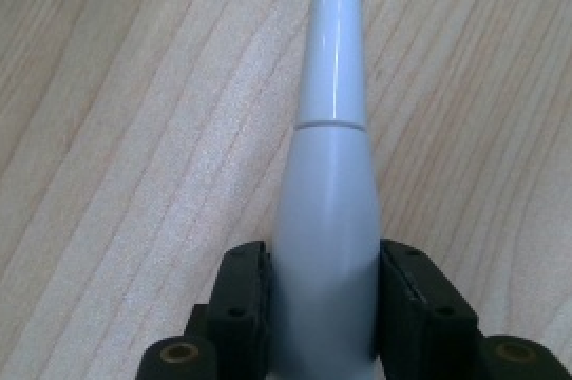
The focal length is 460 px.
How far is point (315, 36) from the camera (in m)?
0.088
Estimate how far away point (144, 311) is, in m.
0.113
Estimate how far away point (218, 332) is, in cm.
7.4
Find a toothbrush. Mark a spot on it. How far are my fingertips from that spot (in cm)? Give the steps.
Where the fingertips would meet: pixel (313, 283), depth ~ 11.4 cm
Toothbrush: pixel (326, 262), depth ~ 8.7 cm
Ahead = object depth - fingertip depth = 8.7 - 11.4 = -2.7 cm
Right of the fingertips ~ 0.0 cm
Down from the fingertips ~ -0.6 cm
Total distance = sqrt(ahead**2 + right**2 + down**2) = sqrt((-2.7)**2 + 0.0**2 + (-0.6)**2) = 2.8 cm
